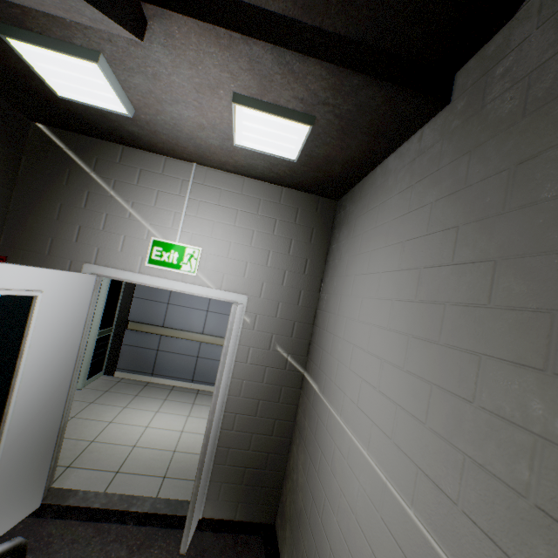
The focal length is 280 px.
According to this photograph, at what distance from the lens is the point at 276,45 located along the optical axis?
1281 millimetres

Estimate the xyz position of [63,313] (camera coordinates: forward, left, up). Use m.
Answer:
(2.30, 1.78, -0.28)

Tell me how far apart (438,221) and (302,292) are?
1724 mm

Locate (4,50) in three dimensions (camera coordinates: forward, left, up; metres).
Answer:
(1.68, 1.65, 1.38)

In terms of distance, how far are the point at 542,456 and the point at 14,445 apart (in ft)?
10.2

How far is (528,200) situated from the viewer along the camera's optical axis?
89 centimetres

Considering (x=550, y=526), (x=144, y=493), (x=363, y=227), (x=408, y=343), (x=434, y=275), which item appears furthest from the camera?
(x=144, y=493)

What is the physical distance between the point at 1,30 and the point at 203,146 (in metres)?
1.24

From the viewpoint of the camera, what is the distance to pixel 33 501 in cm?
237

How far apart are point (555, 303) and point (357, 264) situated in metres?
1.39

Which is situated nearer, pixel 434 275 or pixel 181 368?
pixel 434 275

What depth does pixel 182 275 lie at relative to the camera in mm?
2730

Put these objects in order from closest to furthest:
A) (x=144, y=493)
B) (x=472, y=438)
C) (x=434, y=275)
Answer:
1. (x=472, y=438)
2. (x=434, y=275)
3. (x=144, y=493)

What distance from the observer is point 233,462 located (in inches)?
108

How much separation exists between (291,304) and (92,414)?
11.6ft

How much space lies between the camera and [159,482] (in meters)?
3.02

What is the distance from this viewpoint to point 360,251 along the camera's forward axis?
83.4 inches

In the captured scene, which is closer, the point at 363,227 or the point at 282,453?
the point at 363,227

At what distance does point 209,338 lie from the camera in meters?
5.84

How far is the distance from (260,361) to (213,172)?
1.96 meters

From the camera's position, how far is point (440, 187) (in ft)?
4.39

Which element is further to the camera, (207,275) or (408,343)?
(207,275)

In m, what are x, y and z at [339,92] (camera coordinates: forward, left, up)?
(1.48, -0.32, 0.99)
